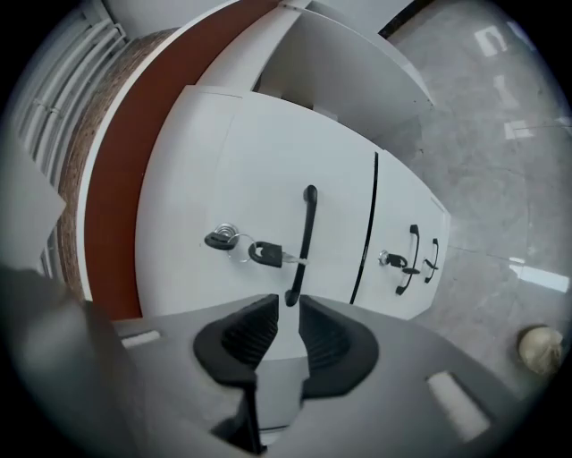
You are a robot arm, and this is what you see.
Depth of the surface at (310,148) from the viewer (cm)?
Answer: 14.8 cm
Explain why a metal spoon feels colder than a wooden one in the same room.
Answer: Metal conducts heat away from your hand faster than wood does.
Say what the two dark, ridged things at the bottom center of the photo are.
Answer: They are the black fingers of a gripper.
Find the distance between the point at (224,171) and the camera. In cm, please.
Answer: 12.4 cm
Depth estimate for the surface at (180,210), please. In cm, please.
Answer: 11.3 cm
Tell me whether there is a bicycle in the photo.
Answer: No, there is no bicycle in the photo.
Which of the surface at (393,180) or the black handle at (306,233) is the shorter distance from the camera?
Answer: the black handle at (306,233)
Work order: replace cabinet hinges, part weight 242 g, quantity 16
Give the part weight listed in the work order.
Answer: 242 g
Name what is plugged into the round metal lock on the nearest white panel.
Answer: A key with a black head
